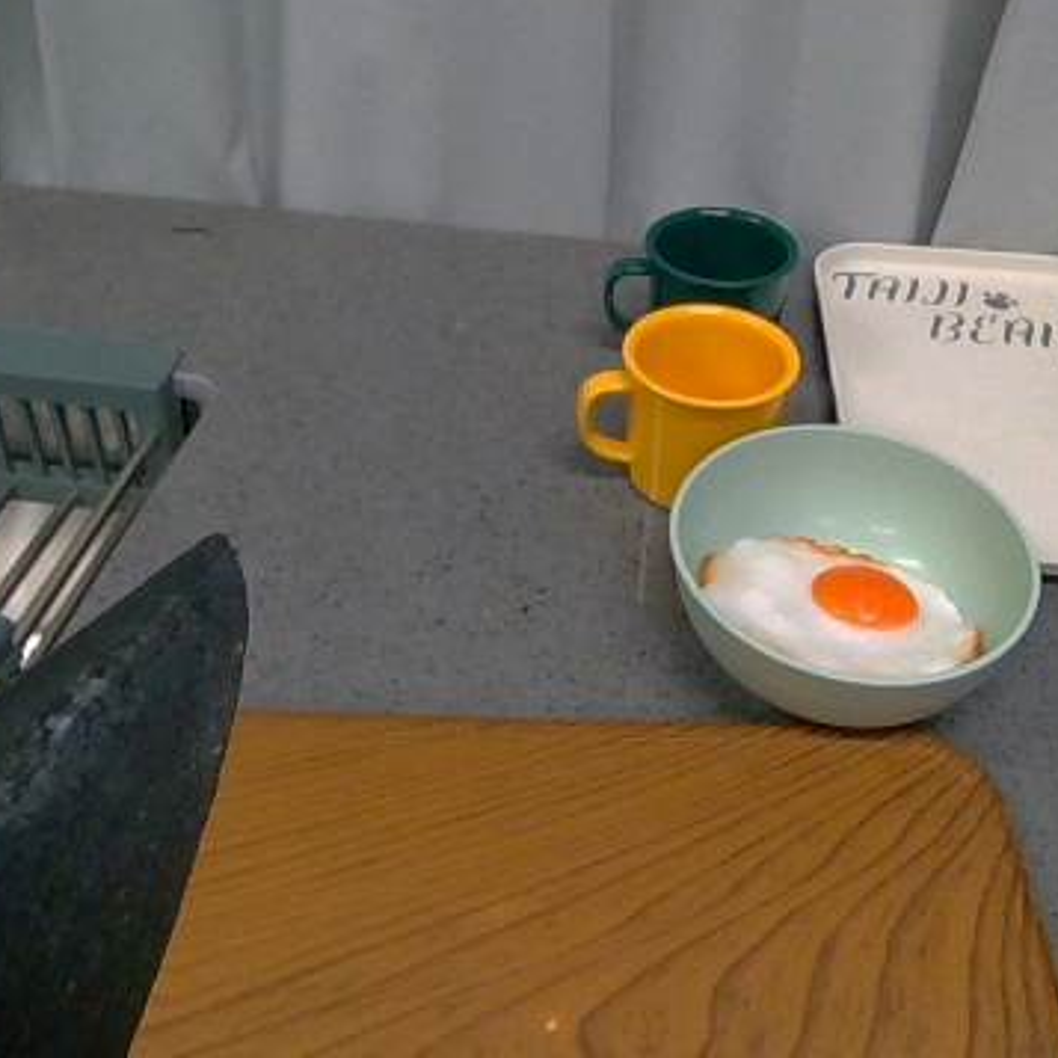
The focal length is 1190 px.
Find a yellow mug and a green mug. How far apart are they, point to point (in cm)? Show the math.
Yellow mug: pixel (712, 368), depth ≈ 53.1 cm
Green mug: pixel (751, 259), depth ≈ 60.6 cm
Difference in the image plane ≈ 6.1 cm
Depth difference = 60.6 − 53.1 = 7.5 cm
Straight-line distance = √(difference in the image plane² + depth difference²) = √(6.1² + 7.5²) = 9.7 cm
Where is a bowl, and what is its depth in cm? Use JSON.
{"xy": [869, 493], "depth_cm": 48.0}
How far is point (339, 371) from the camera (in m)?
0.602
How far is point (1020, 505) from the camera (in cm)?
53.9
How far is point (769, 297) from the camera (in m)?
0.561
